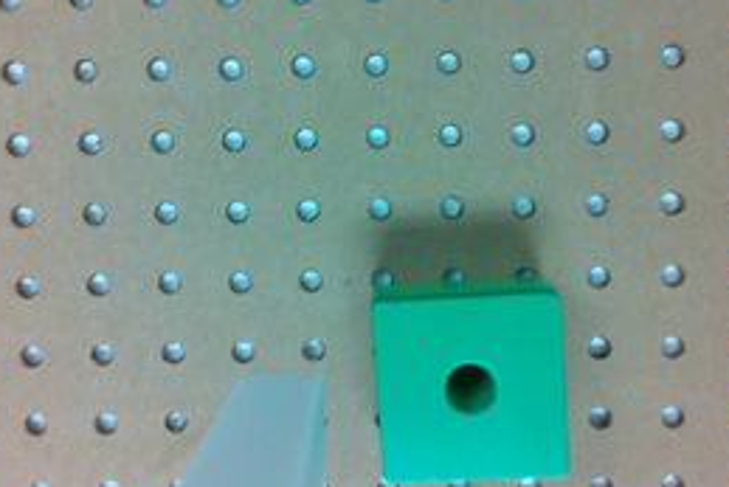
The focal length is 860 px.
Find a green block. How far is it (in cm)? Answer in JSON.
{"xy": [471, 378], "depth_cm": 29.3}
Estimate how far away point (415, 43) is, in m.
0.295
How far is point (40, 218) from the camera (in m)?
0.304
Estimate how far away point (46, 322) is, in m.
0.308
